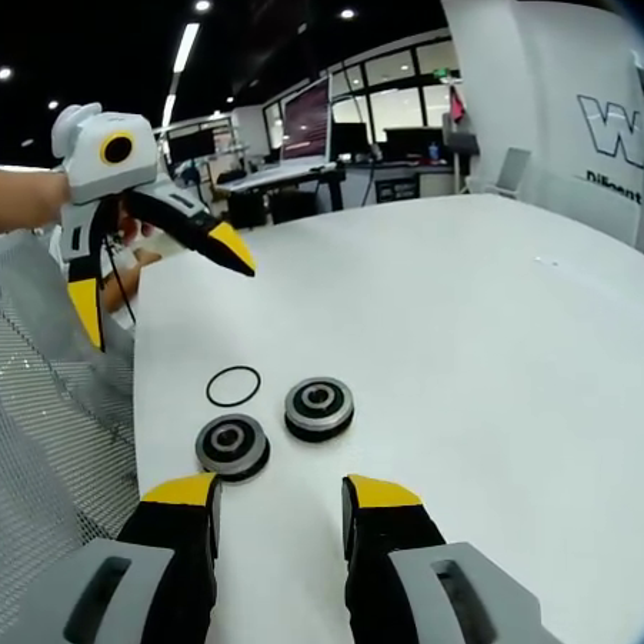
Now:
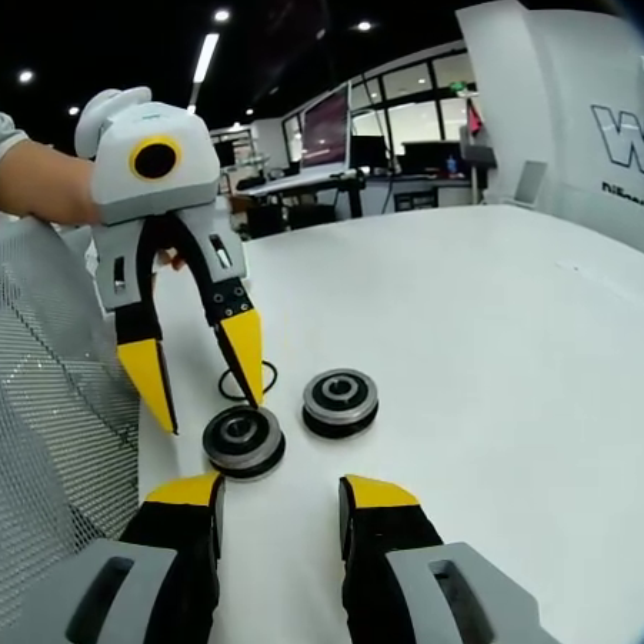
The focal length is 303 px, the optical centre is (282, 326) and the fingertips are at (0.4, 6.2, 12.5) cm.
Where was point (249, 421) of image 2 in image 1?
[236, 430]
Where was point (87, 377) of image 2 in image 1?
[75, 377]
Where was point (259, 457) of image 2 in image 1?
[247, 463]
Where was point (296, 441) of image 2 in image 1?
[280, 446]
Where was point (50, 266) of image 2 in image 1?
[35, 272]
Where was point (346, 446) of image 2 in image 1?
[326, 450]
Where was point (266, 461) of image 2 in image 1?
[253, 466]
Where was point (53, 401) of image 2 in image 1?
[43, 401]
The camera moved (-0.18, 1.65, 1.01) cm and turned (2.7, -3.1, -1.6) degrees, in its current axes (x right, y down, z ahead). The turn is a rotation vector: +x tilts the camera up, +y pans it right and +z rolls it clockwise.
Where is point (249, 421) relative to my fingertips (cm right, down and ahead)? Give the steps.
Match in image 1: (236, 430)
Lens distortion: too large to triangulate
Depth ≈ 15.2 cm
Right of the camera ≈ -1.8 cm
Down from the camera ≈ 5.0 cm
From the fingertips = (right, down, depth) - fingertips = (-1.8, 5.0, 15.2) - (0.4, 6.2, 12.5) = (-2.2, -1.2, 2.7) cm
Between the fingers? no
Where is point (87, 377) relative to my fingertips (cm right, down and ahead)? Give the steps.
Match in image 1: (75, 377)
Lens distortion: too large to triangulate
Depth ≈ 20.3 cm
Right of the camera ≈ -15.6 cm
Down from the camera ≈ 4.1 cm
From the fingertips = (right, down, depth) - fingertips = (-15.6, 4.1, 20.3) - (0.4, 6.2, 12.5) = (-16.0, -2.1, 7.8) cm
Between the fingers? no
